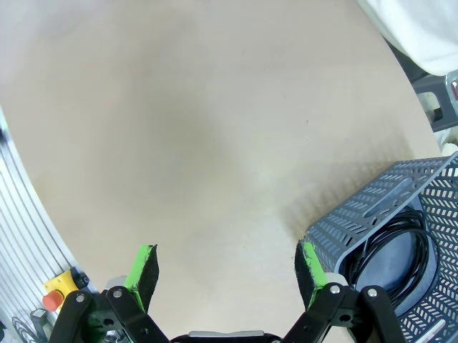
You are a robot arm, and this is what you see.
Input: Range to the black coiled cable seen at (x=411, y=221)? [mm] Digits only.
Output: 318
